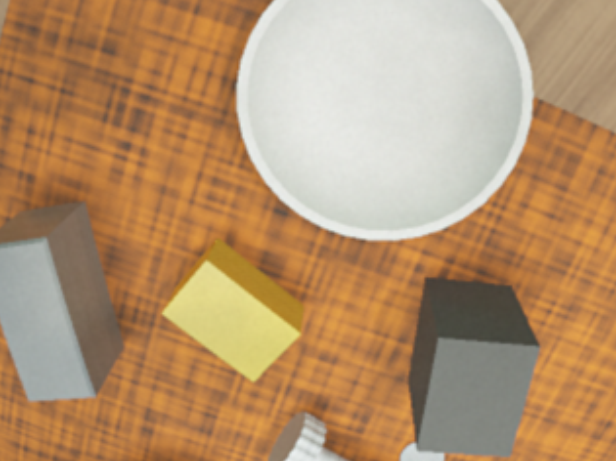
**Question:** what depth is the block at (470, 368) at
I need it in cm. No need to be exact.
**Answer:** The block at (470, 368) sits about 22 cm away.

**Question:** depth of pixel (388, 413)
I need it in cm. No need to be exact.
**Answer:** About 28 cm from the camera.

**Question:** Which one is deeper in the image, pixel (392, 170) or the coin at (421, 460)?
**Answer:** Probably the coin at (421, 460).

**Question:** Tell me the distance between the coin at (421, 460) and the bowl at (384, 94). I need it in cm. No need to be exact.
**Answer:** It comes to 15 cm.

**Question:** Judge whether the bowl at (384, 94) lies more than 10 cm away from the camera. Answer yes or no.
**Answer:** yes

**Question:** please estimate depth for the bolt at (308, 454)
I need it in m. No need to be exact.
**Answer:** 0.26 m from the camera.

